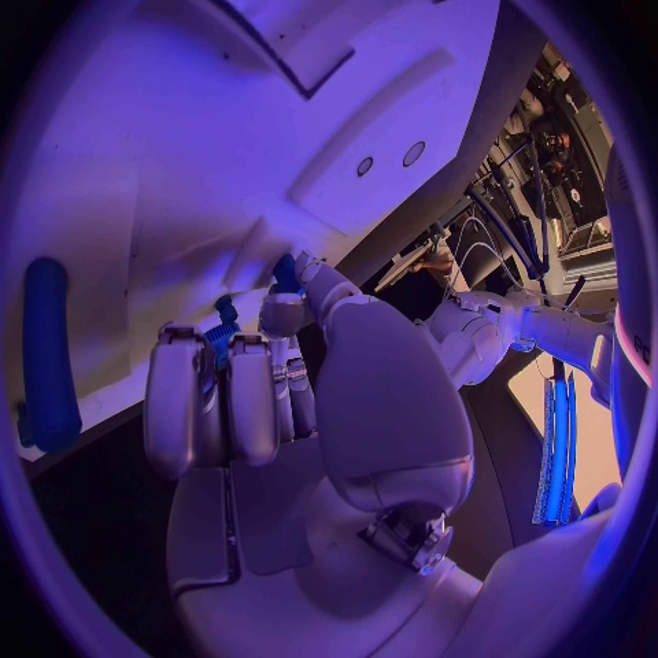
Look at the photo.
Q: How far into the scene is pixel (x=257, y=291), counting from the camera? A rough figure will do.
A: Approximately 165mm.
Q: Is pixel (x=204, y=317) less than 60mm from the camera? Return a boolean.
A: false
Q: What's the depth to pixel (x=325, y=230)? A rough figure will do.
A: 146mm from the camera.
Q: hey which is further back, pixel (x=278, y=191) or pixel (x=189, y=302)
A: Pixel (x=189, y=302) is further.
